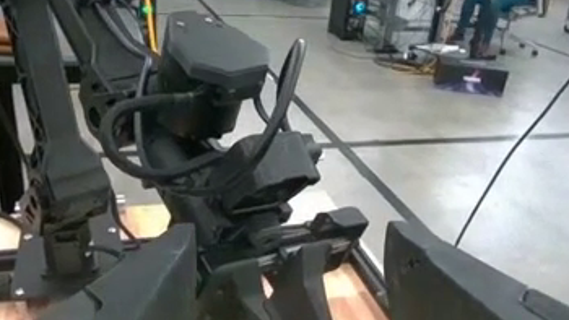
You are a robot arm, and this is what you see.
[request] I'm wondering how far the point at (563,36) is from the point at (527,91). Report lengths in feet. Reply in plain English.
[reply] It comes to 7.5 ft.
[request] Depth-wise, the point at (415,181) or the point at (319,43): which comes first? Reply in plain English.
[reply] It's the point at (415,181).
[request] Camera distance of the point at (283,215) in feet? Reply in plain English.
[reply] Somewhere near 1.1 ft.
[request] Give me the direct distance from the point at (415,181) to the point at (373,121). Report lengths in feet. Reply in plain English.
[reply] Best guess: 2.7 ft.
